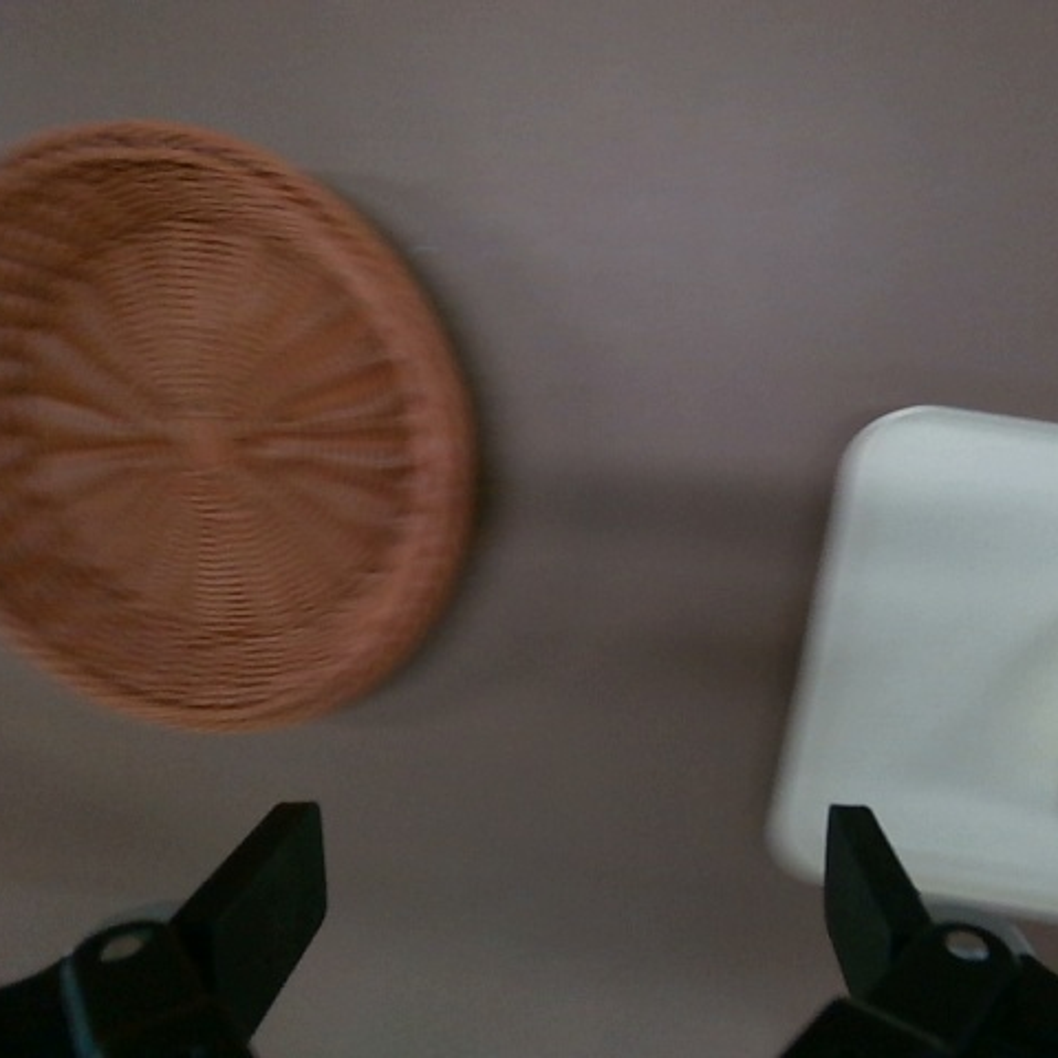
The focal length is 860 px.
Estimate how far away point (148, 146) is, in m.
0.39
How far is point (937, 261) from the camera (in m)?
0.41
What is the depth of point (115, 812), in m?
0.52
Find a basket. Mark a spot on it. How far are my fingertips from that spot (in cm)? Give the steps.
Where the fingertips would meet: pixel (581, 814), depth ≈ 16.3 cm
Basket: pixel (206, 424), depth ≈ 45.2 cm
Forward = object depth − fingertip depth = 45.2 − 16.3 = 28.9 cm
Right of the fingertips ≈ -22.1 cm
Down from the fingertips ≈ -11.4 cm
Straight-line distance = √(forward² + right² + down²) = √(28.9² + (-22.1)² + (-11.4)²) = 38.1 cm
